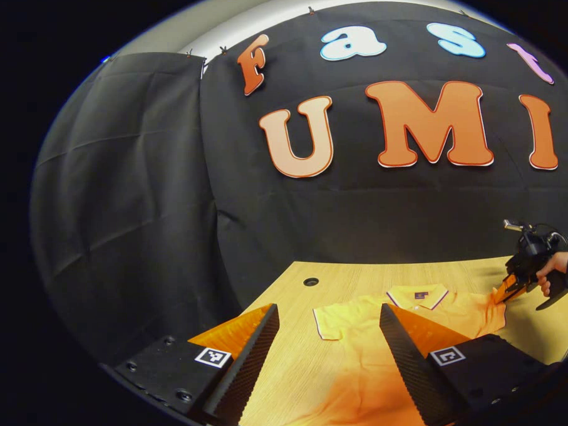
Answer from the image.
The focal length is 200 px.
Input: Distance, pixel [181, 112] to pixel [493, 236], in mm?
Output: 1437 millimeters
Input: What depth does the camera see pixel [181, 112] at, in mm?
Output: 762 millimeters
Input: Taking pixel [438, 166] as the closer one, how much farther is pixel [249, 121], in mm?
Output: 275 millimeters
Input: How far would I have to move to get from pixel [249, 121] to pixel [438, 166] in a straight line, in mm?
Output: 706 millimeters
Input: Can you measure pixel [262, 161] to pixel [288, 185], in mm?
Output: 149 millimeters
Input: Pixel [292, 243] is how far from the camera, in mm?
Output: 797 millimeters
Input: the depth at pixel [262, 161], in mm?
Output: 747 millimeters
Input: How far into the scene is pixel [288, 185], counting from the camera, in mm?
Output: 730 millimeters
